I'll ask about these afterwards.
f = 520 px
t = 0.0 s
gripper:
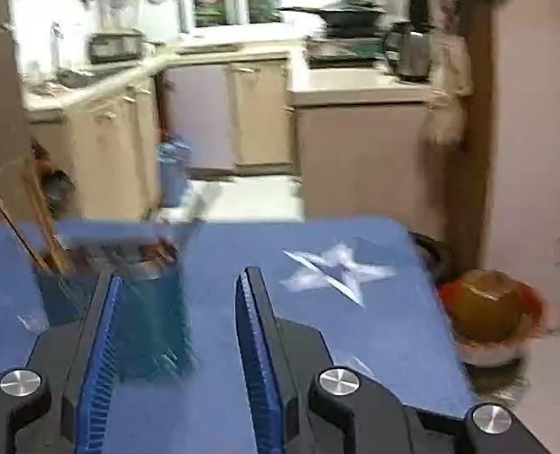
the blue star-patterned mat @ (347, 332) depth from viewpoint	0.60 metres
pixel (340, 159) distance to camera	1.73 metres
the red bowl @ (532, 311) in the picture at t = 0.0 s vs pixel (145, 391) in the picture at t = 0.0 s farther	the red bowl @ (532, 311) in the picture at t = 0.0 s
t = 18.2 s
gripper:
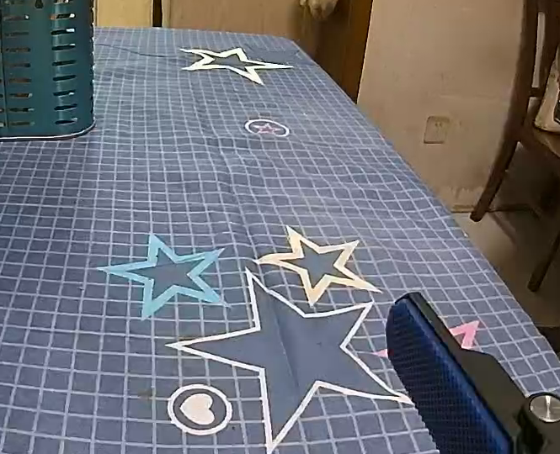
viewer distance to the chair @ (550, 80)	1.56 metres
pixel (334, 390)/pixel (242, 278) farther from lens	pixel (242, 278)
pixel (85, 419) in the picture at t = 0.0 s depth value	0.08 metres
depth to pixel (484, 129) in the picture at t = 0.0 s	1.41 metres
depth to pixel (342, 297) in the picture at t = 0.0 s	0.67 metres
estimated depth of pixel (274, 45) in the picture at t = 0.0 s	3.11 metres
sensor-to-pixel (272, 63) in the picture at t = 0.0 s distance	2.99 metres
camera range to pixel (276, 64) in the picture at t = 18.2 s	0.68 metres
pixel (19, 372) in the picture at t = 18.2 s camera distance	0.22 metres
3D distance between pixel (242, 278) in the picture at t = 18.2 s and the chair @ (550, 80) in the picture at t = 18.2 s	1.66 metres
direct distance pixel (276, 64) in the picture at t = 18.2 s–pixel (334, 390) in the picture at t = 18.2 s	0.53 metres
